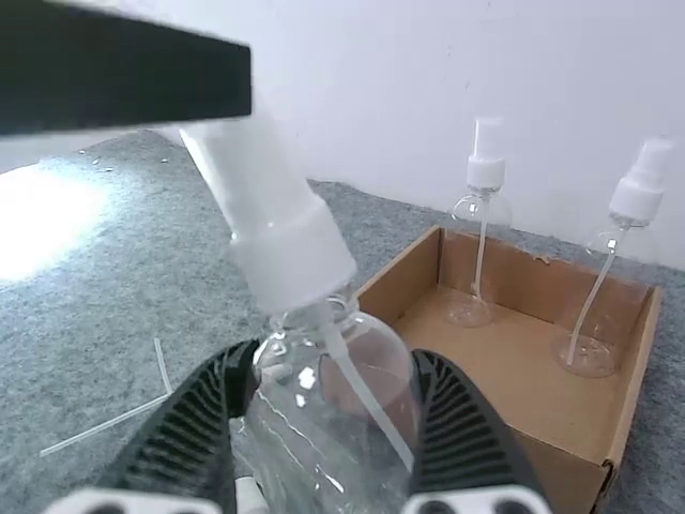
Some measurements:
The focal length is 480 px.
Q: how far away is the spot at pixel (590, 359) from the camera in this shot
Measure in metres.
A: It's about 0.295 metres away.
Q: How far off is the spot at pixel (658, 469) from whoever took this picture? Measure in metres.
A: Somewhere near 0.241 metres.
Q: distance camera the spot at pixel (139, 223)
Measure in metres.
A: It's about 0.478 metres away.
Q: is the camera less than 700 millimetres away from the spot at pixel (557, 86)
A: yep
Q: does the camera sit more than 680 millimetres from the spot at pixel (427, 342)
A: nope
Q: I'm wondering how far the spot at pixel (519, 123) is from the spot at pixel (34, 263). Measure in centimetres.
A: Around 44.1 centimetres, point to point.
